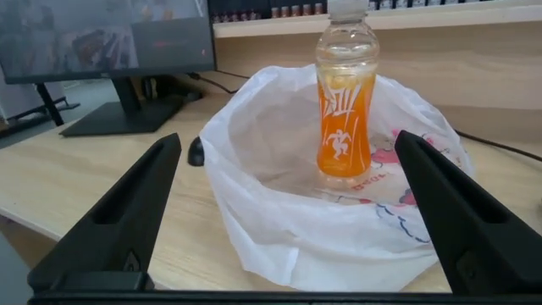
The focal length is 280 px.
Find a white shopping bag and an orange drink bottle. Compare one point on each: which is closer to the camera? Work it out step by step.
White shopping bag: at (288, 230), depth ~ 24.8 cm
Orange drink bottle: at (345, 100), depth ~ 29.7 cm
Comparison: 24.8 < 29.7
Answer: white shopping bag
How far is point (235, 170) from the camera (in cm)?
27.3
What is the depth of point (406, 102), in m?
0.38
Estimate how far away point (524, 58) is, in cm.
45.6
